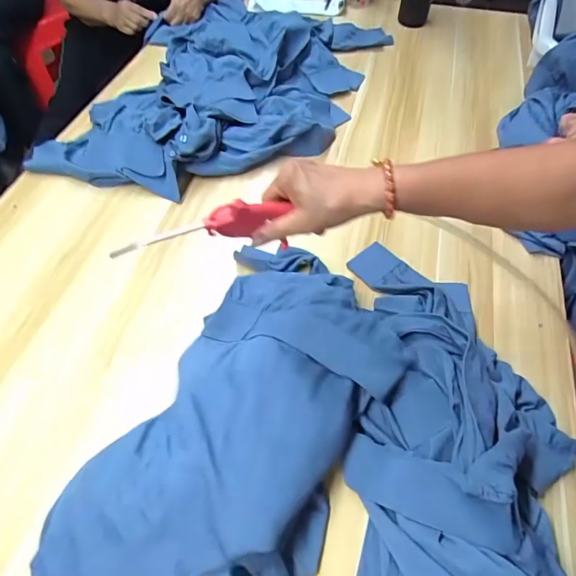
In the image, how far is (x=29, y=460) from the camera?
63.0 cm

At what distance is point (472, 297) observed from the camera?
61.9 centimetres

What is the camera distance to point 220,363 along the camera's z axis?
0.474 meters

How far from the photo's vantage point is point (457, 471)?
40.4cm

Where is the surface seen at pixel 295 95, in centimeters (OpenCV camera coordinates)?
(1.6, -40.7, 83.4)

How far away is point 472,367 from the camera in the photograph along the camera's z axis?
1.625 ft

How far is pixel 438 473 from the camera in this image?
40.5 cm

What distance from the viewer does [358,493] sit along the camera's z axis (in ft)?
1.497

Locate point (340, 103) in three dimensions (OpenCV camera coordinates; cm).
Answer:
(11.8, -41.4, 88.7)

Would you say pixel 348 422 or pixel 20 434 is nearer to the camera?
pixel 348 422

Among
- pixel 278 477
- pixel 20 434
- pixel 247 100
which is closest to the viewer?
pixel 278 477

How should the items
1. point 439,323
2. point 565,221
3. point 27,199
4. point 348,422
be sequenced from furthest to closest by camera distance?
1. point 27,199
2. point 439,323
3. point 348,422
4. point 565,221

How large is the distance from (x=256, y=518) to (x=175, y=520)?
7.9 centimetres

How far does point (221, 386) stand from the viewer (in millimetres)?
446

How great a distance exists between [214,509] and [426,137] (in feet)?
3.640

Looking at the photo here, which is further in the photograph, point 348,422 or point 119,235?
point 119,235

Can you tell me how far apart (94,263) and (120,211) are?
0.107 metres

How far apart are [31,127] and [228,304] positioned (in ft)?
4.786

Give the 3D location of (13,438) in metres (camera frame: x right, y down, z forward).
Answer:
(-0.440, 0.241, 0.628)

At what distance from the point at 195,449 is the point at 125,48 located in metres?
1.257

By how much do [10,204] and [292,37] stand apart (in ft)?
2.203

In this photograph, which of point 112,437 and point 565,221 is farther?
point 112,437

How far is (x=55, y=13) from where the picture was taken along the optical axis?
60.31 inches
